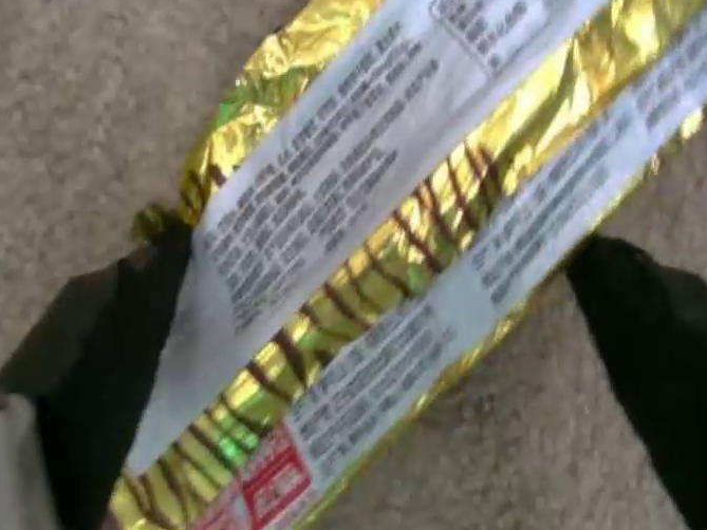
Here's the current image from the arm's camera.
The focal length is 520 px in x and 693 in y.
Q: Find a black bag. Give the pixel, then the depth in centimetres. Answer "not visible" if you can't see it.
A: not visible
